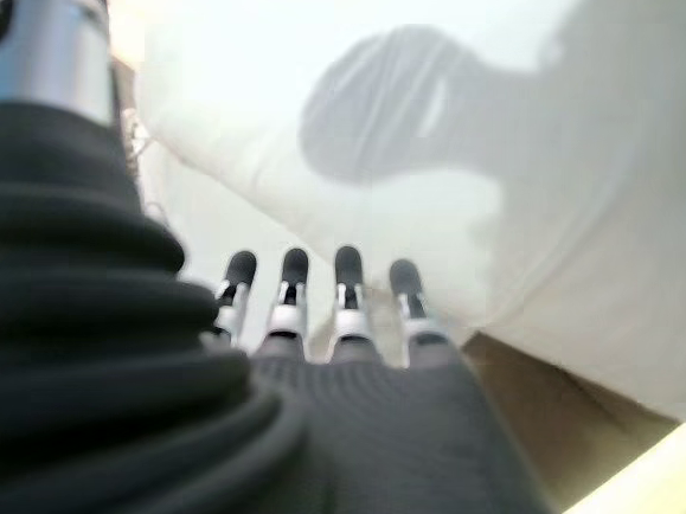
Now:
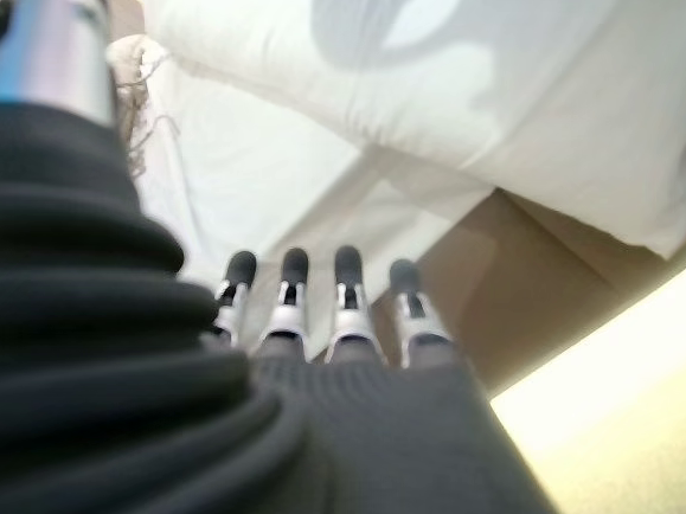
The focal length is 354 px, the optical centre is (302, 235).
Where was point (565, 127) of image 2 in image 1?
[583, 324]
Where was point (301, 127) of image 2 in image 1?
hidden
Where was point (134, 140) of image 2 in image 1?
hidden
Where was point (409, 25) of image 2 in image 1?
[413, 204]
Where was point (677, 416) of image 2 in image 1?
out of view
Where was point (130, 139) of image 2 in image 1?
hidden
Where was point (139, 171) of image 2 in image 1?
hidden
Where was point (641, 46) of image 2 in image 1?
[659, 254]
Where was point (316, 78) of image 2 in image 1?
[316, 229]
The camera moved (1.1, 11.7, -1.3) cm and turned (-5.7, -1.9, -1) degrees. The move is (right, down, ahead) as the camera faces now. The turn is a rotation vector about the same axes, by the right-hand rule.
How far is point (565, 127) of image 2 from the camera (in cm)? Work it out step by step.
Same point in image 1: (583, 324)
Lens distortion: small
With the camera's turn undone = (583, 324) rotated by (5.7, 1.9, 1) degrees = (595, 294)
Parallax in y = 294 - 127 = 167 px
Pixels from centre = 294 - 235 = 59 px
Depth = (focal length * move down - pixels from centre * move ahead) / parallax = (354 * 11.7 - 59 * (-1.3)) / 167 = (4141.8 - (-76.7)) / 167 = 4218.5 / 167 = 25.3 cm
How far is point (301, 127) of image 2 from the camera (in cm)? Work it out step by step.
Same point in image 1: hidden, so can't triangulate
Estimated depth ~ 42.2 cm
